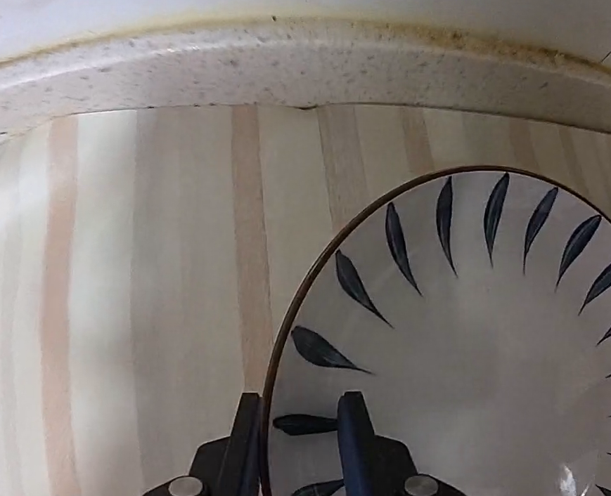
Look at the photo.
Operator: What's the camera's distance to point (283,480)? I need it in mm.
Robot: It's about 106 mm away.
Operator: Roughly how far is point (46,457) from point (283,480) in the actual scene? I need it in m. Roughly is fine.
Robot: Best guess: 0.11 m.
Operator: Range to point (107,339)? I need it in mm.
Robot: It's about 162 mm away.
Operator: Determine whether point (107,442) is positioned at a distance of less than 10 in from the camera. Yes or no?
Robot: yes
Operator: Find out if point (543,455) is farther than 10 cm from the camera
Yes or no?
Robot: yes
